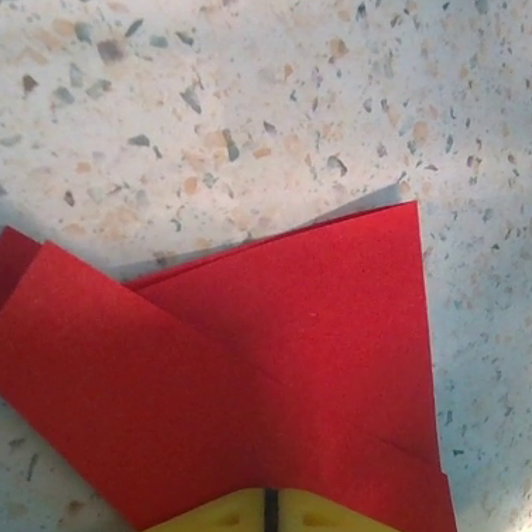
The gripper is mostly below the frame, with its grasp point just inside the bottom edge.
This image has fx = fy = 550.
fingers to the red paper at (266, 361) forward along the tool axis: 1cm
